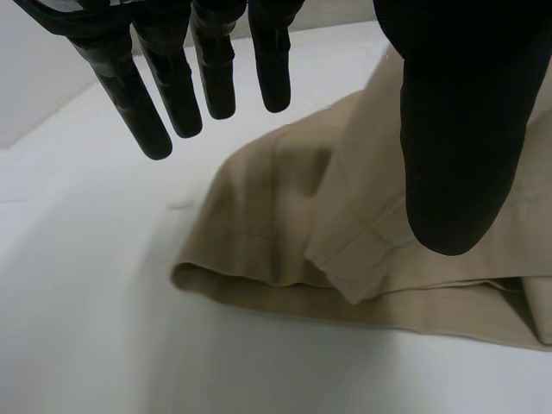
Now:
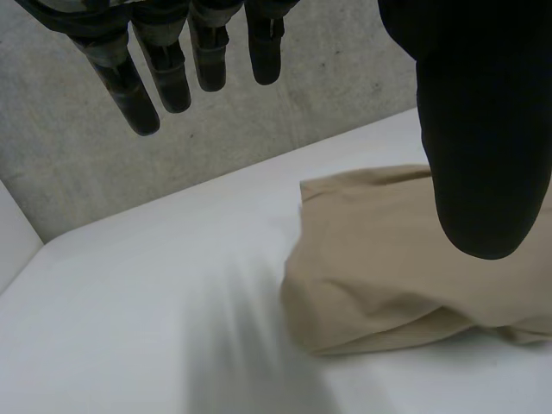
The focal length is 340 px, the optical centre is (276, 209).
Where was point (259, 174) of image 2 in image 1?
[342, 35]
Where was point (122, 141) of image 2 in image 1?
out of view
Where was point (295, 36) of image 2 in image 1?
out of view
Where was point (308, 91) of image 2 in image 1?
out of view
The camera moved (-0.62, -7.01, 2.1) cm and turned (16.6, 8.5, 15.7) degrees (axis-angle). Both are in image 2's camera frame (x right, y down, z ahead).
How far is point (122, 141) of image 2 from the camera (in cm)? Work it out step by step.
Match in image 1: out of view, so can't triangulate
Depth by eye ≈ 66.4 cm
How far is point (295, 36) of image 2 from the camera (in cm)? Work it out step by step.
Match in image 1: out of view, so can't triangulate
Depth by eye ≈ 67.7 cm
